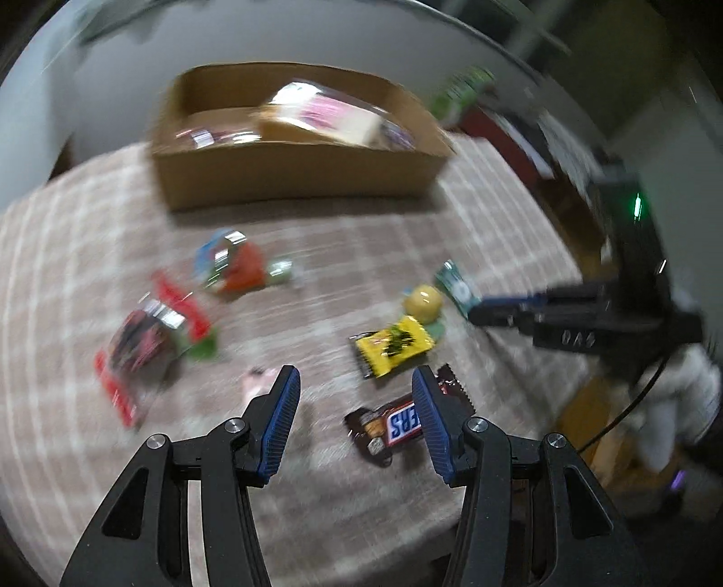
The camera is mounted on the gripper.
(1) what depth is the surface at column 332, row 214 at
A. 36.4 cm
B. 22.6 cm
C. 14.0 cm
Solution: B
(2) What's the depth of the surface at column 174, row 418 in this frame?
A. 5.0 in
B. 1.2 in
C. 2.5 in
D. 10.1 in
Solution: A
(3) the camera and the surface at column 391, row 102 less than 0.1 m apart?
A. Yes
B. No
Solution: B
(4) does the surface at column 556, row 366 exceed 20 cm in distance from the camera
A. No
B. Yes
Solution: B
